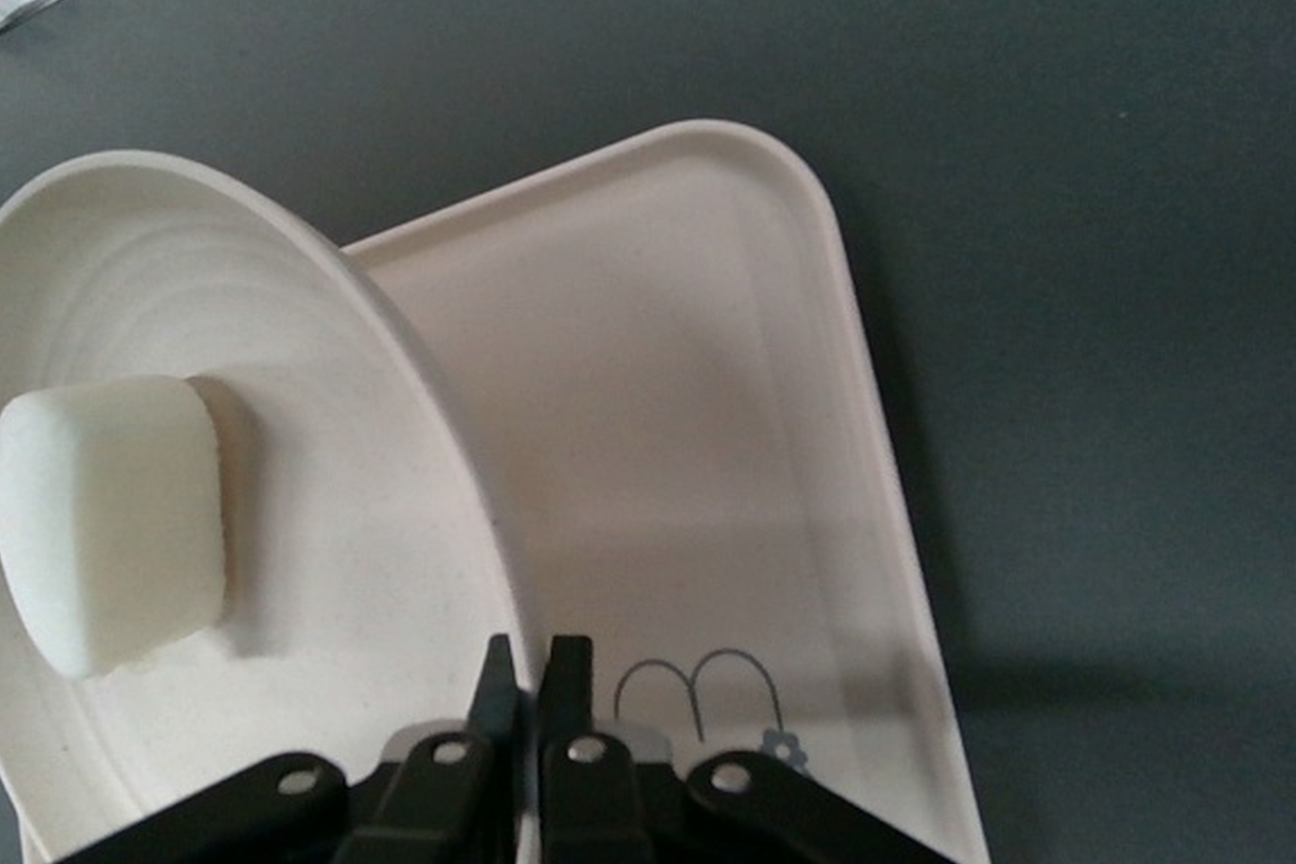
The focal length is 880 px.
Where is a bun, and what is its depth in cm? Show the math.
Location: (107, 522)
Edges: (94, 382), (125, 662)
Apparent size = √((125 - 94)² + (662 - 382)²) = 282 px
Physical size ≈ 6.4 cm
Distance from the camera = focal length · physical size / apparent size = 880 · 6.4 / 282 = 20.0 cm
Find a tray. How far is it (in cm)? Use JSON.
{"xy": [712, 436], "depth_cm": 20.8}
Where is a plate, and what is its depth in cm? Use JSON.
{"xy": [373, 526], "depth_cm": 19.4}
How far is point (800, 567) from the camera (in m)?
0.20
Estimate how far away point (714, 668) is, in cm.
20.6
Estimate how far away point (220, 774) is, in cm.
21.2
